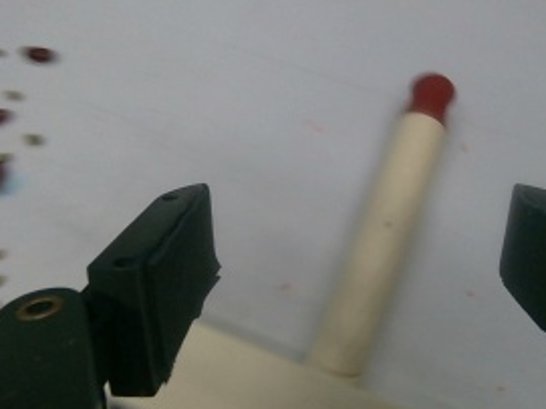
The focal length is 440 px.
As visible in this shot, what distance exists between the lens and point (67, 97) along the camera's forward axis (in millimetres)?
230

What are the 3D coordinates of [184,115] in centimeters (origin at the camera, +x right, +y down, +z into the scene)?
(-4.3, -4.4, 22.1)

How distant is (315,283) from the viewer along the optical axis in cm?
17.6

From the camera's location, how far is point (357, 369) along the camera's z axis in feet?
0.518

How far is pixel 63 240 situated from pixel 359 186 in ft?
0.418

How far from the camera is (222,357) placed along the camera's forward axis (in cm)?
16.2

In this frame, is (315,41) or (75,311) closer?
(75,311)

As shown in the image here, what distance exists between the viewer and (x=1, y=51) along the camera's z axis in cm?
24.8

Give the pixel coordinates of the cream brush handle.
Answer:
[381, 238]

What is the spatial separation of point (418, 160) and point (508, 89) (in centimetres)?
7.4

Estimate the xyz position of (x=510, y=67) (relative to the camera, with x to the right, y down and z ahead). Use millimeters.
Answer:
(131, -76, 226)

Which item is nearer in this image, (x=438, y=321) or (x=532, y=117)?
(x=438, y=321)

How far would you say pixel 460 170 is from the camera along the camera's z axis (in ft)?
0.646

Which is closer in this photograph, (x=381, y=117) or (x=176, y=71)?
(x=381, y=117)

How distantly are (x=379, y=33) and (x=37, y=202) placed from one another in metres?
0.193

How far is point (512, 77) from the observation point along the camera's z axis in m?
0.223

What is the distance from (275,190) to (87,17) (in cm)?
15.8

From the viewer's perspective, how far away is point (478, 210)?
0.612ft
